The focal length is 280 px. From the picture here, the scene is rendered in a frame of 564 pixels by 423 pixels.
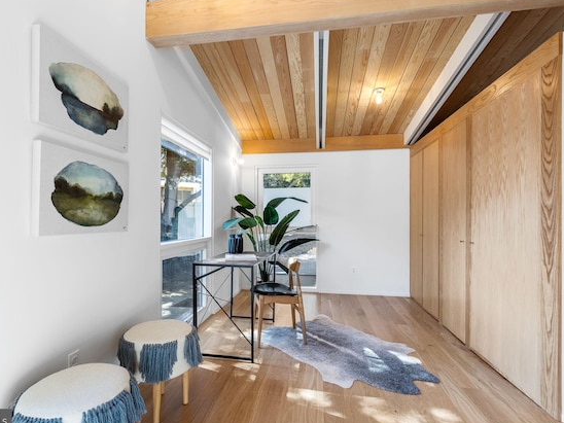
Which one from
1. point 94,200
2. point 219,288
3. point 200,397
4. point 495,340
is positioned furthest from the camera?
point 219,288

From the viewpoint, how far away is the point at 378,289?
4343 mm

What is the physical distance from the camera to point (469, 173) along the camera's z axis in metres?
2.62

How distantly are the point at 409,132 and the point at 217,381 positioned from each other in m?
3.87

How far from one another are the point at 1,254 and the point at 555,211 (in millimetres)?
2894

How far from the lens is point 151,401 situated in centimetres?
179

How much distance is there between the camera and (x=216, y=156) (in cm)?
351

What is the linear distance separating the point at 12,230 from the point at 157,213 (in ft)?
3.43

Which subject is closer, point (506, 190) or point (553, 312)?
point (553, 312)

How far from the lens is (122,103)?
176cm

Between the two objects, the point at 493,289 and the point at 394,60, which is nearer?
the point at 493,289

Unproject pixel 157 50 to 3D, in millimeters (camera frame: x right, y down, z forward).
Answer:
(-995, -1282, 2175)

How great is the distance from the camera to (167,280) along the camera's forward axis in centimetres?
249

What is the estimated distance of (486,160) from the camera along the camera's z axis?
238 cm

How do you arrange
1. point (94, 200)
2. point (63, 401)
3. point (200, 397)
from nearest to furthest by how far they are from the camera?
point (63, 401) < point (94, 200) < point (200, 397)

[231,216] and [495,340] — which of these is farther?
[231,216]

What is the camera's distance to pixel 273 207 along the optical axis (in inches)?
148

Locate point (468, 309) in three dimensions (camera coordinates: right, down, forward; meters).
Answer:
(1.70, 0.90, 2.62)

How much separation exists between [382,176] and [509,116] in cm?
227

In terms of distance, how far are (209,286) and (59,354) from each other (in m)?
1.97

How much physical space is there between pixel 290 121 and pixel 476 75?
84.9 inches

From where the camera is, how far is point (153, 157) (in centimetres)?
212

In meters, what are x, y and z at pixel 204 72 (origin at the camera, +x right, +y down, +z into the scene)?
(-0.85, -1.50, 2.97)
